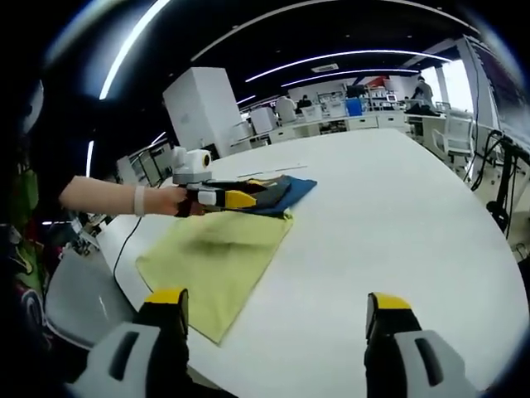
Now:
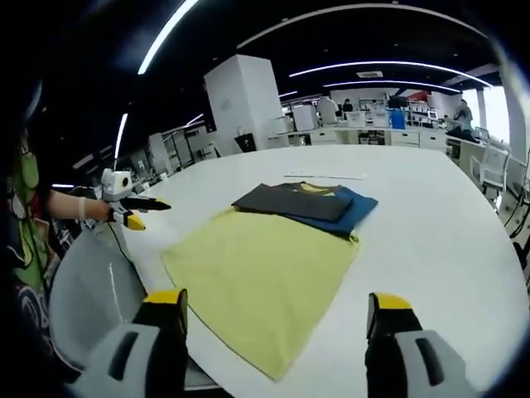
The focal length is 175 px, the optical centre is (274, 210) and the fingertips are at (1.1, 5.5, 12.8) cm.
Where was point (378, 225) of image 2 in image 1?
[314, 203]
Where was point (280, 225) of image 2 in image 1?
[226, 217]
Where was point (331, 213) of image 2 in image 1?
[270, 199]
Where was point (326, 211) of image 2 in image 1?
[266, 198]
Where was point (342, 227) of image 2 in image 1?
[278, 209]
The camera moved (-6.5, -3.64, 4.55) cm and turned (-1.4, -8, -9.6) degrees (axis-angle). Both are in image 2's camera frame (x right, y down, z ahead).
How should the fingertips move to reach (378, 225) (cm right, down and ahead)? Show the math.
Match in image 1: (314, 203)
Lens distortion: too large to triangulate
Estimated depth ≈ 28.6 cm
Right of the camera ≈ 19.4 cm
Down from the camera ≈ 2.6 cm
From the fingertips = (right, down, depth) - fingertips = (19.4, 2.6, 28.6) - (1.1, 5.5, 12.8) = (18.3, -2.9, 15.8) cm
Would closing now pinch that exact spot? no
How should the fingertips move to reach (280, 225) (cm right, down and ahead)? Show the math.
Match in image 1: (226, 217)
Lens distortion: small
Corrected for the turn = (226, 217) rotated by (1.4, 8, 9.6) degrees = (251, 207)
Parallax in x = 251 - 280 = -29 px
Pixels from centre = 251 - 274 = -23 px
Depth = (focal length · move right - pixels from centre · move ahead) / parallax = (175 · (-6.5) - (-23) · 4.55) / (-29) = (-1137.5 - (-104.65)) / (-29) = -1032.85 / (-29) = 35.6 cm
Right of the camera ≈ 1.2 cm
Down from the camera ≈ 2.9 cm
From the fingertips = (right, down, depth) - fingertips = (1.2, 2.9, 35.6) - (1.1, 5.5, 12.8) = (0.1, -2.6, 22.8) cm
Would closing now pinch that exact spot? no
